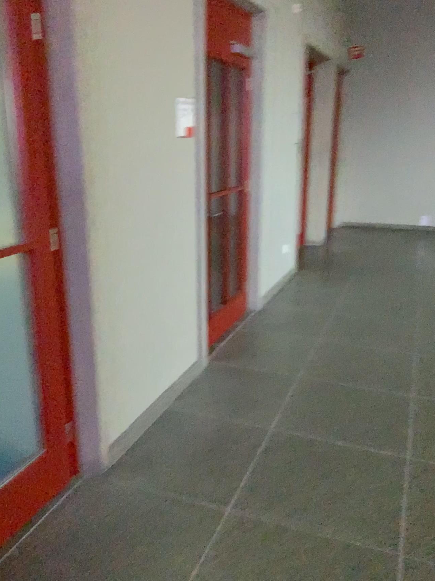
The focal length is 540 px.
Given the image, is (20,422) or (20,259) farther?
(20,422)

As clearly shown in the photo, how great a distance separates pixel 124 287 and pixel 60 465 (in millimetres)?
860

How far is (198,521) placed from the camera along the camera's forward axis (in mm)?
2217

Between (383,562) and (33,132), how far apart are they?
2045 millimetres

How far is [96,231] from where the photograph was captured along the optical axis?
7.81 ft

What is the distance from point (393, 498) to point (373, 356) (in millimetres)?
1566

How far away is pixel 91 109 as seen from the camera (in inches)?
88.3

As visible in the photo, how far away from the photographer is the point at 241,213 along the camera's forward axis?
446 cm

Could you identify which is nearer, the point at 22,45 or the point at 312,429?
the point at 22,45

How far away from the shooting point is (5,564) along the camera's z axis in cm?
201

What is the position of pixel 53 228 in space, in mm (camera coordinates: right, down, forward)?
(-654, -246, 2155)

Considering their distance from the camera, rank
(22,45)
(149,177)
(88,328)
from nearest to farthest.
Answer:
1. (22,45)
2. (88,328)
3. (149,177)

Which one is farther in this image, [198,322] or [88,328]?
[198,322]

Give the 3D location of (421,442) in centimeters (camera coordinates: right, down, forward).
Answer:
(104, 78, 277)

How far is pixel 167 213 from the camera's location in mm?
3061

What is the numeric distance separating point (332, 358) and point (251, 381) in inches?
26.7

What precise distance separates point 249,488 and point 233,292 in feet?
7.40

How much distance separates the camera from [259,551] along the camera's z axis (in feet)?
6.75

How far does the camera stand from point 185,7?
304cm

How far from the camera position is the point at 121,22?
2.40 meters

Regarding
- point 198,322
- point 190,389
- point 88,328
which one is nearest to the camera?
point 88,328

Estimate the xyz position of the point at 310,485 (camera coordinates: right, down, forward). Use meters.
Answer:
(0.41, 0.87, 2.44)

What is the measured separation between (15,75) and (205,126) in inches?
70.9
